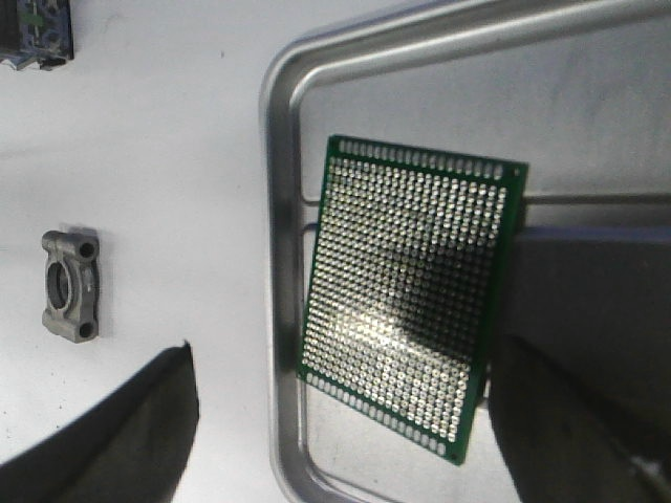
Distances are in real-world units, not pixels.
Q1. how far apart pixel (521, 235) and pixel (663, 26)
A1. Looks like 0.051m.

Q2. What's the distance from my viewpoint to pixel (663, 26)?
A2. It's roughly 0.104m from the lens.

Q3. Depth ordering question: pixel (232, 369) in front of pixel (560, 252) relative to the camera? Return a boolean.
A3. False

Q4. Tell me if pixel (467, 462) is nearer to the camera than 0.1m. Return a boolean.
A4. False

